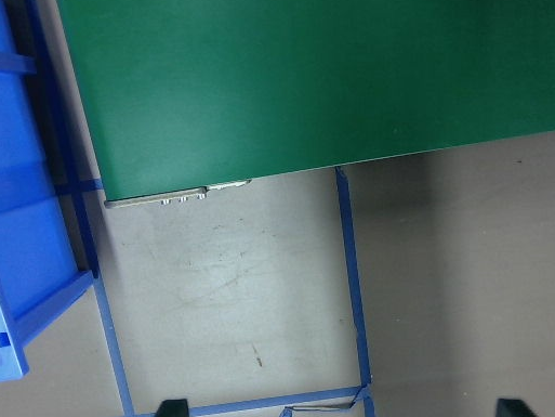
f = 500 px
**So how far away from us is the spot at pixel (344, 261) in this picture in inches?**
18.3 inches

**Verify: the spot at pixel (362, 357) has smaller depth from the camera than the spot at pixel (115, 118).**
nope

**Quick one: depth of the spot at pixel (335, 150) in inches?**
14.9 inches

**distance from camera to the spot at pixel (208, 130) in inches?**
15.0 inches

